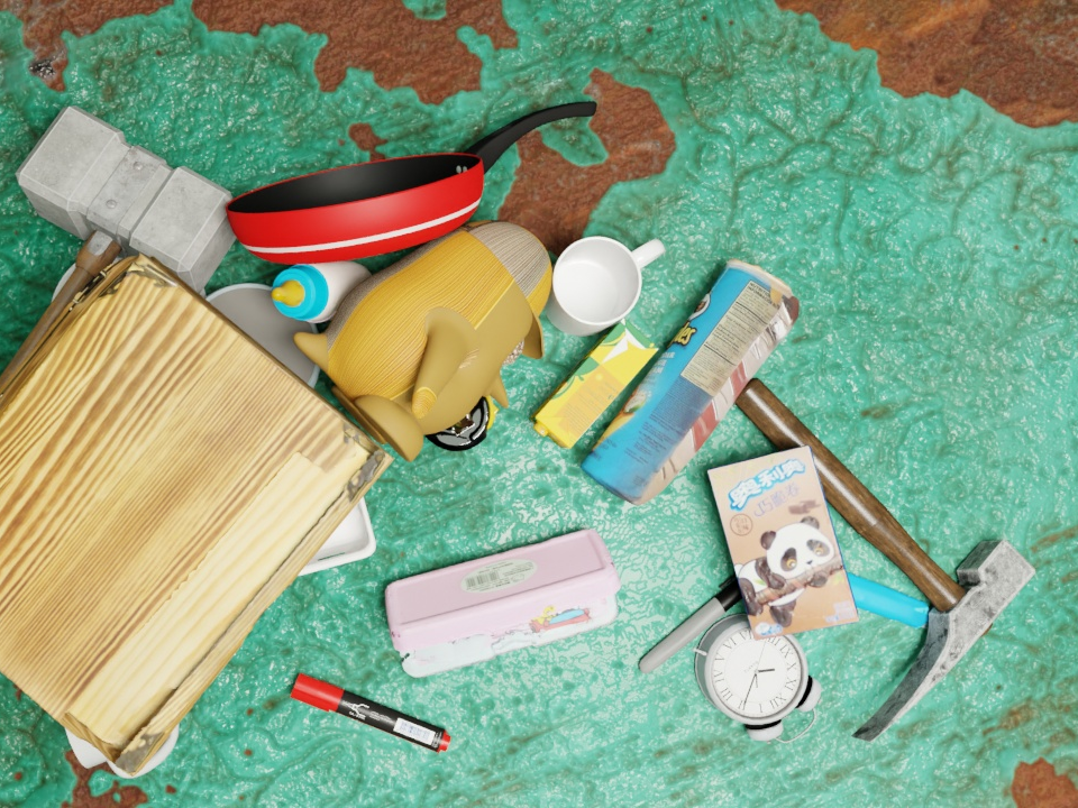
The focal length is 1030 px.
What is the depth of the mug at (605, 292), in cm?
89.4
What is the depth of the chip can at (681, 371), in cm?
90.3
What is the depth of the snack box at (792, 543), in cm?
87.6
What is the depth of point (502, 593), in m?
0.859
